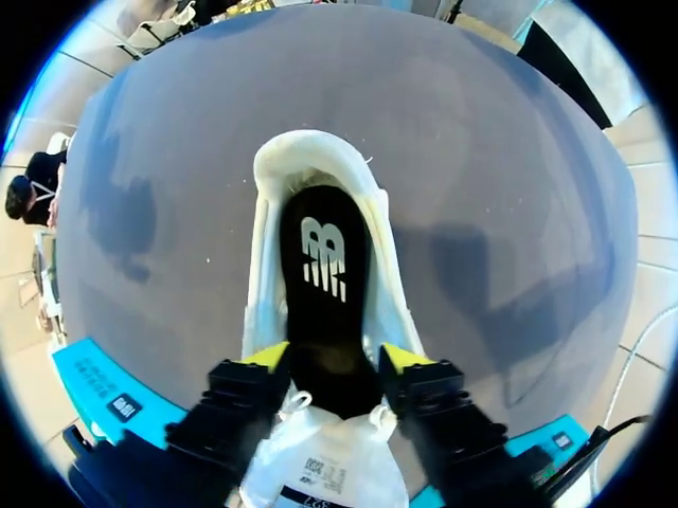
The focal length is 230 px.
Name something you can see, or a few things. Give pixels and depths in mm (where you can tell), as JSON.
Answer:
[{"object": "black insole", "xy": [323, 266], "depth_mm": 151}, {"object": "tongue", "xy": [317, 459]}]

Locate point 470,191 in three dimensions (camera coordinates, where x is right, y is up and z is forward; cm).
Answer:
(12.8, 6.5, 18.1)

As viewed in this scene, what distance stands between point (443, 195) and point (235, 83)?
0.861ft

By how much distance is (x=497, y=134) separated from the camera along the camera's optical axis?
17.2 centimetres

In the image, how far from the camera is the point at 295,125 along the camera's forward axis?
0.185 metres

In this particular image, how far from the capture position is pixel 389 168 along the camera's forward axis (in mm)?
184

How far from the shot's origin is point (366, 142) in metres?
0.183

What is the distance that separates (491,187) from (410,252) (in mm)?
112

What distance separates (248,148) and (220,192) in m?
0.051

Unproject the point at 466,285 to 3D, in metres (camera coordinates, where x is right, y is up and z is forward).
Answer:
(0.124, -0.025, 0.189)

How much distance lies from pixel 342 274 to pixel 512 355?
0.237 m

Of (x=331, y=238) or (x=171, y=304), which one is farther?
(x=171, y=304)

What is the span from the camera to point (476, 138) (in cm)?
17.4

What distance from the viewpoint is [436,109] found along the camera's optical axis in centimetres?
17.5

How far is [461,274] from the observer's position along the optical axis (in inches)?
7.40

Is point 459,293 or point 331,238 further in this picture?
point 459,293

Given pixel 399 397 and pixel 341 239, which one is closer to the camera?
pixel 399 397

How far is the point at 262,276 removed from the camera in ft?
0.392
